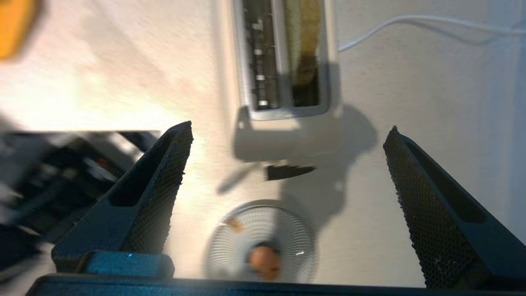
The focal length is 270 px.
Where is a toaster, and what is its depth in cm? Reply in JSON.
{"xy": [288, 135], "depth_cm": 26.5}
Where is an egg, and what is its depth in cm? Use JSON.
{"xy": [263, 261], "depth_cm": 39.4}
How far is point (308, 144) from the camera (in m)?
0.277
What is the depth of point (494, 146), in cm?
45.6
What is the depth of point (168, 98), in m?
0.382
